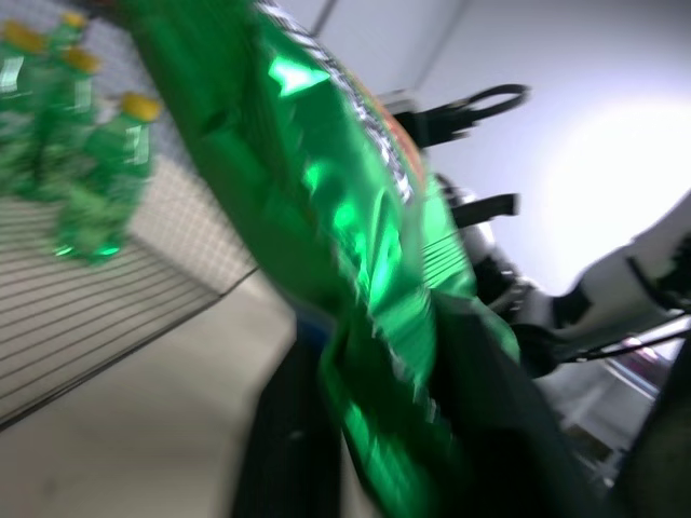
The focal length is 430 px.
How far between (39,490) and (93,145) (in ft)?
0.85

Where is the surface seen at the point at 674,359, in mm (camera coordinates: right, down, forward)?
(237, 71, 303)

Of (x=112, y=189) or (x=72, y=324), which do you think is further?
(x=112, y=189)

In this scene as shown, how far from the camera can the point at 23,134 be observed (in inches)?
13.88

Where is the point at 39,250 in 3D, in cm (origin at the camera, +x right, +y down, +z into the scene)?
(-26.3, -0.9, 36.2)

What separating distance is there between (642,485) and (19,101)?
1.777ft

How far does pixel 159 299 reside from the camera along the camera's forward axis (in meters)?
0.40

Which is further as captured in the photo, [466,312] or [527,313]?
[527,313]

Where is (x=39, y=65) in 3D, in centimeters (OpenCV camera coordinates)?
(-25.6, -16.5, 35.1)

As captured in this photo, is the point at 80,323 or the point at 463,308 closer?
the point at 463,308

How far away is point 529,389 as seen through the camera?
0.07 m

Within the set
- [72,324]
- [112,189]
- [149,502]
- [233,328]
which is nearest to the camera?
[149,502]

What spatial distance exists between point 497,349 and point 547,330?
0.34 meters

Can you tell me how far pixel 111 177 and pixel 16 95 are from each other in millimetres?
96

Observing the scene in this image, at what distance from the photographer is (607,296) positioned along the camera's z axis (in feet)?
1.13

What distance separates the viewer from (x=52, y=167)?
1.337ft

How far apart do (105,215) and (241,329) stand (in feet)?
0.53

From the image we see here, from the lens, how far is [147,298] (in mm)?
389

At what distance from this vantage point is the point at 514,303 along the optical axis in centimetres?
38.5

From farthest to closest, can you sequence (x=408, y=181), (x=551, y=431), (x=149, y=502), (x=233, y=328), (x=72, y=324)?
(x=233, y=328), (x=72, y=324), (x=149, y=502), (x=408, y=181), (x=551, y=431)

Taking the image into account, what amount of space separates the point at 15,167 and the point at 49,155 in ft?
0.12

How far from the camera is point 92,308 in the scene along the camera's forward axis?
33.7 cm

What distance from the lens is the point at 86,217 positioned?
361 millimetres
